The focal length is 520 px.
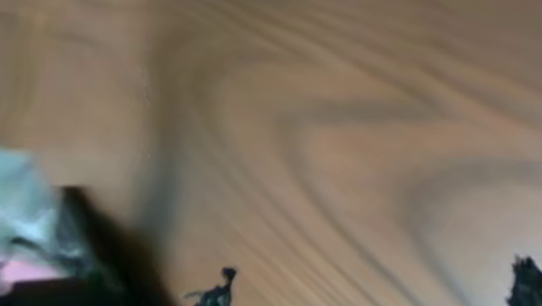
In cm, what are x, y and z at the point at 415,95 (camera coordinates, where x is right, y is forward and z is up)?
(6.0, 20.9, 2.4)

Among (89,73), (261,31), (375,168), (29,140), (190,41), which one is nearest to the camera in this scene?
(375,168)

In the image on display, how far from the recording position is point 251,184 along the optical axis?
310 millimetres

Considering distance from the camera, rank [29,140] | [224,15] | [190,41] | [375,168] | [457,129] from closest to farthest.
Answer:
1. [457,129]
2. [375,168]
3. [224,15]
4. [190,41]
5. [29,140]

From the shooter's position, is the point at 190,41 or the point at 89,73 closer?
the point at 190,41

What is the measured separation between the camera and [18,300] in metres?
0.387

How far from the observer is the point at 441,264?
19.3 centimetres

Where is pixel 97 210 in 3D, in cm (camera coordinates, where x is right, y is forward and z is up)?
(-16.6, 54.7, -5.6)

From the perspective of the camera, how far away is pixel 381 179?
0.222 m

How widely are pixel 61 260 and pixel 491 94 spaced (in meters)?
0.450

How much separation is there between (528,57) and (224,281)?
227 mm

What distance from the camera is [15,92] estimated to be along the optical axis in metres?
0.892

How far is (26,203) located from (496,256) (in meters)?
0.924

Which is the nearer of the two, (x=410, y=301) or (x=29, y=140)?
(x=410, y=301)

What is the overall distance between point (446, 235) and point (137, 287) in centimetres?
29.4

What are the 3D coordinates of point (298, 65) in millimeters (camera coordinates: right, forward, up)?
(16, 279, 47)

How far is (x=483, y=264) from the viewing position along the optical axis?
0.580 ft

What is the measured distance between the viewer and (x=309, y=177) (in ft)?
0.867

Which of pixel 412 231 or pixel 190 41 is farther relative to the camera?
pixel 190 41

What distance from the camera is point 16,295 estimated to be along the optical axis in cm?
38.8

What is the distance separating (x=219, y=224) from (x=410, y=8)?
0.615 feet

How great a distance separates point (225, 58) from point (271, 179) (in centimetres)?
9.8

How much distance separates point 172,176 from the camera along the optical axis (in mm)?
404
